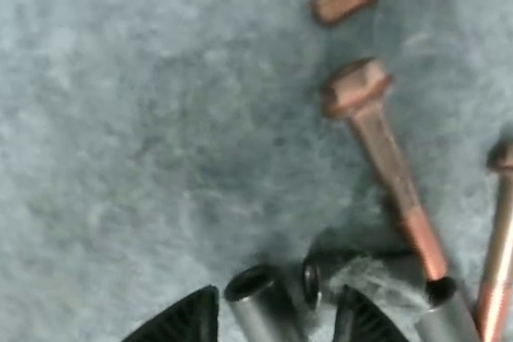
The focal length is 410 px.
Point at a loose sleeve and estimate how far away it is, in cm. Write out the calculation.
Location: (268, 324)
Endpoints: (246, 338), (297, 313)
Size in the image = sqrt((297 - 246)^2 + (338 - 313)^2) = 57 px
Actual size: about 1.7 cm
Distance = focal length * actual size / size in the image = 410 * 1.7 / 57 = 12.2 cm
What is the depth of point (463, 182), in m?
0.124
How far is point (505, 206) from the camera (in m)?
0.126
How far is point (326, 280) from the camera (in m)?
0.124
